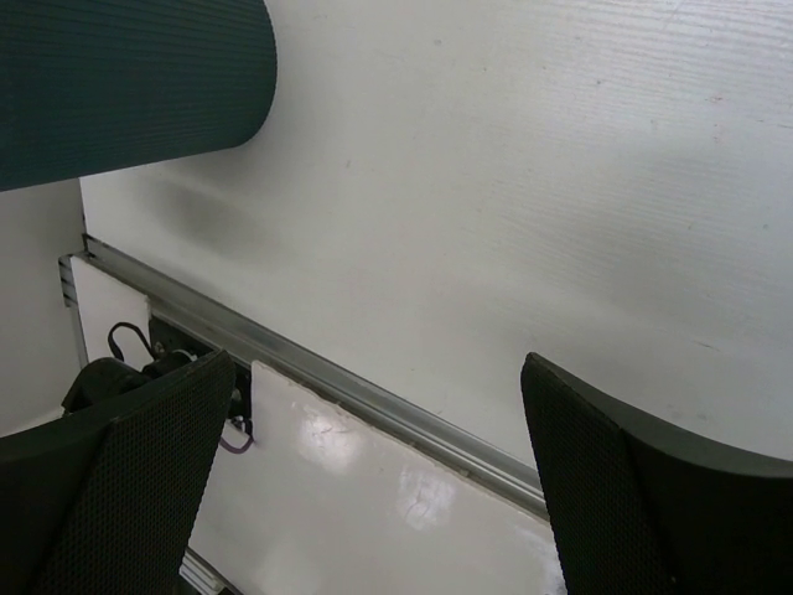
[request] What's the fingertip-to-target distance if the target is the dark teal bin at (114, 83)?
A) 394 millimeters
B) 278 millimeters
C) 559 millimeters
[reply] B) 278 millimeters
